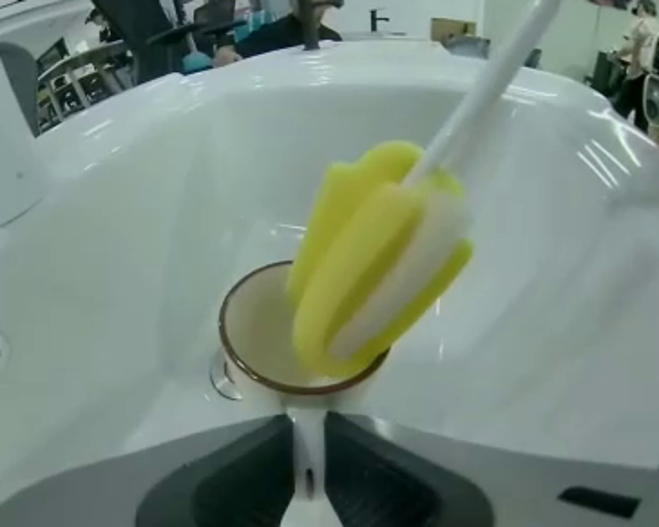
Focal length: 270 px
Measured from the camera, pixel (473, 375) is 0.190 m away.
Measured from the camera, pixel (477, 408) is 0.174 m away.
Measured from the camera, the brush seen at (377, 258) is 0.098 m away.
